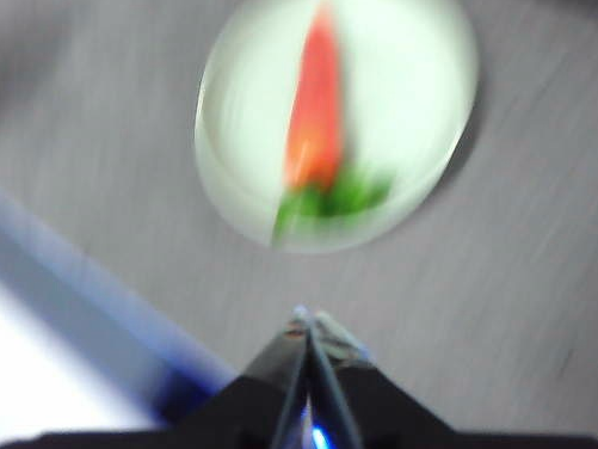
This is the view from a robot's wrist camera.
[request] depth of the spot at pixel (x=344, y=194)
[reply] 38.9 cm
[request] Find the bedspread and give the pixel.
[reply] no bedspread in view
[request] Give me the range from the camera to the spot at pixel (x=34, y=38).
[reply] 51.9 cm
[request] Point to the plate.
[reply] (x=414, y=69)
